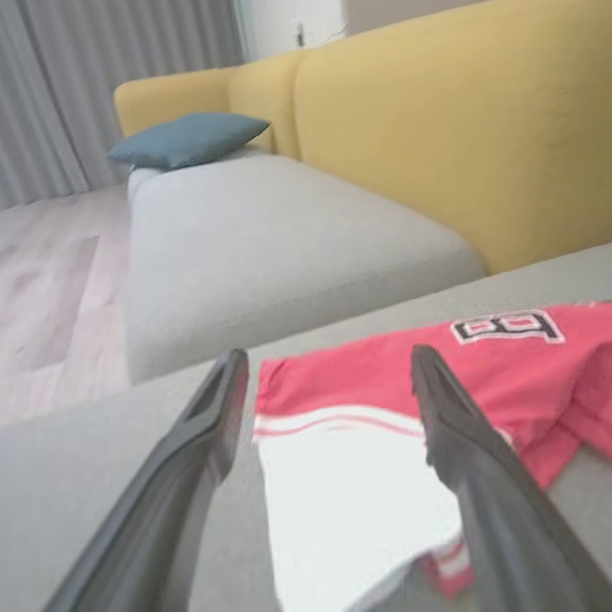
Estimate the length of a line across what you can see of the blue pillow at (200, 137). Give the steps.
Physical span ≈ 65.0 cm
Endpoints: (107, 156), (269, 124)
Apparent span = √((269 − 107)² + (156 − 124)²) = 165 px
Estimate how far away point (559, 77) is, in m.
0.529
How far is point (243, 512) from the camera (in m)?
0.244
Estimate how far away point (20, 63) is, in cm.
269.2
